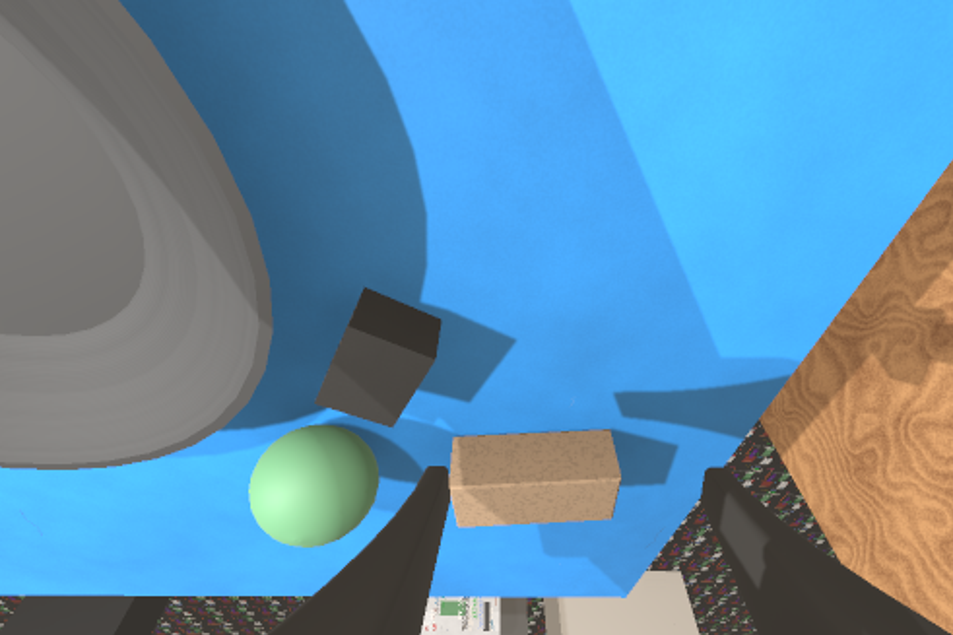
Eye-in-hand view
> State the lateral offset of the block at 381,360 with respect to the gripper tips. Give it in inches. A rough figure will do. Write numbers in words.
left: two inches
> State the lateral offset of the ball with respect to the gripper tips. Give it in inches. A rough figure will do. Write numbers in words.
left: three inches
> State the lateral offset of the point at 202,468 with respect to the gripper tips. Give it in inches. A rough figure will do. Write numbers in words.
left: six inches
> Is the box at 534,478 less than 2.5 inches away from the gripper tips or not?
yes
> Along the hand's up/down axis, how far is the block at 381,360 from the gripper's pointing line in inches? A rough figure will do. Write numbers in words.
up: one inch
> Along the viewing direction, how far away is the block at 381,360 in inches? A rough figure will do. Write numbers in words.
five inches
